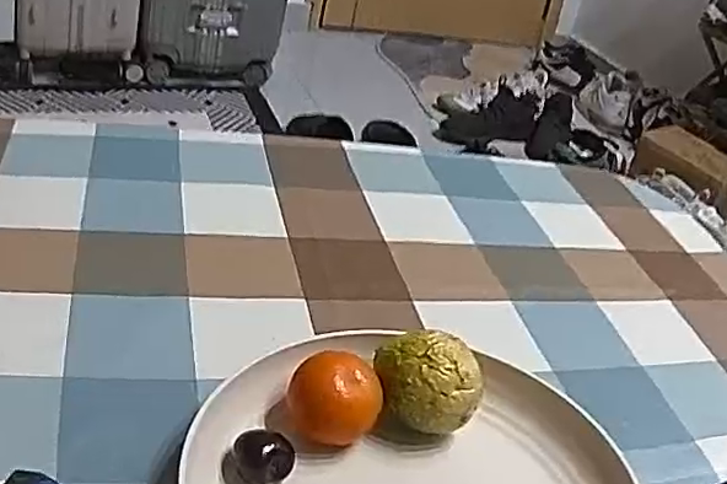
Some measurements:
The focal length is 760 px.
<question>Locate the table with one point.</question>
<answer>x=106, y=274</answer>
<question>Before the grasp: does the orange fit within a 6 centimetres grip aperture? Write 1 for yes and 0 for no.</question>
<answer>1</answer>
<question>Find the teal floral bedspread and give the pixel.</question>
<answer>not visible</answer>
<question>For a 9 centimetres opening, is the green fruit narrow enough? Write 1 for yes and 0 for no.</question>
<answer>1</answer>
